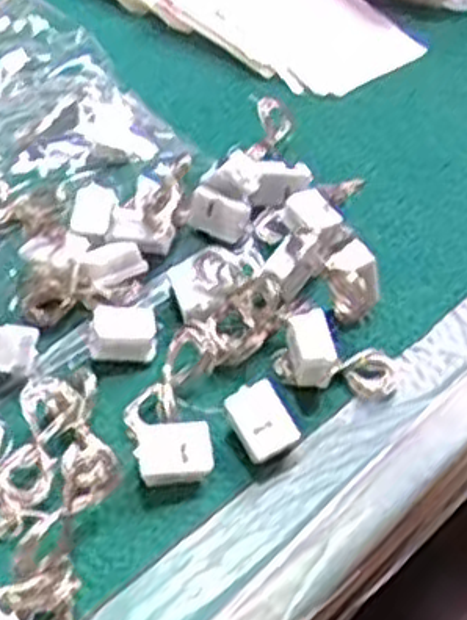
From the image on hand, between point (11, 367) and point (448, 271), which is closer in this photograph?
point (11, 367)

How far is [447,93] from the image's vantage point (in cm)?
53.8

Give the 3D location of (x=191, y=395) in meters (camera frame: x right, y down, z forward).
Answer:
(-0.017, 0.035, 0.411)

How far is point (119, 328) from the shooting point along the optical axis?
410 mm

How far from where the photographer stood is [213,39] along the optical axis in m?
0.561

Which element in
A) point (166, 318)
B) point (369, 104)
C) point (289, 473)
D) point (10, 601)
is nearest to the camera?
point (10, 601)

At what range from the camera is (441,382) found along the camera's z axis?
412 mm

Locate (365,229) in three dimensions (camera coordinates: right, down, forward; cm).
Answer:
(6.3, -3.9, 46.7)

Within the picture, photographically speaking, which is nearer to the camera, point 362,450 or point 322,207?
point 362,450

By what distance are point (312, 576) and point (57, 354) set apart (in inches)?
5.62

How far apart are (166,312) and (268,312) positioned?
50 millimetres

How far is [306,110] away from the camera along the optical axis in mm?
528

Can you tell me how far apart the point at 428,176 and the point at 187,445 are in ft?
0.662

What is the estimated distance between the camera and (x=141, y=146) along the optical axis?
49.7 cm

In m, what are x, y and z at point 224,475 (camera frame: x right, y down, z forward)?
(-0.003, 0.062, 0.384)

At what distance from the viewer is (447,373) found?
41.5 cm

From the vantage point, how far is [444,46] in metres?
0.568

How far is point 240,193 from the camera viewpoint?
0.460m

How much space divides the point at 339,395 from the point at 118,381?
9.1 cm

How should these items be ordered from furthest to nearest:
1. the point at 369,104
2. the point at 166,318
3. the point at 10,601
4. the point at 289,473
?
1. the point at 369,104
2. the point at 166,318
3. the point at 289,473
4. the point at 10,601

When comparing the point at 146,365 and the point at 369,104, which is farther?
the point at 369,104

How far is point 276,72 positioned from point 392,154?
0.295 feet

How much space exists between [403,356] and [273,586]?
11.6 cm
